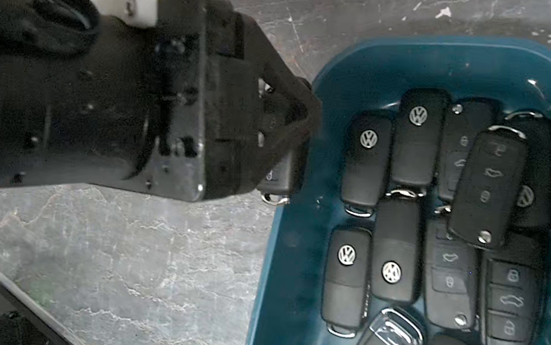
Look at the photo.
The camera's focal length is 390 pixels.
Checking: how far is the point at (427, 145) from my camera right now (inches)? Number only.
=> 9.9
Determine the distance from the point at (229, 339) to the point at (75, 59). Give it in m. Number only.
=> 0.258
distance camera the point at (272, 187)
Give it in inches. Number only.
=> 8.9
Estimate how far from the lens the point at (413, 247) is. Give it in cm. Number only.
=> 24.4
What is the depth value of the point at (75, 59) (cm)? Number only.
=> 13.0
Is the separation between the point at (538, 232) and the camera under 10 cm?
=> no
